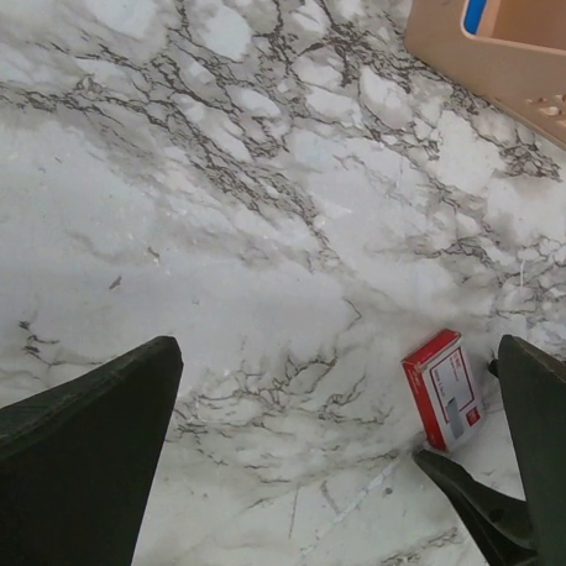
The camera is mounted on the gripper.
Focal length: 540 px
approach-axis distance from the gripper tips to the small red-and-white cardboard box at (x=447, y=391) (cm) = 8.2
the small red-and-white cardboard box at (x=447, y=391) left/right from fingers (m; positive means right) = 0.061
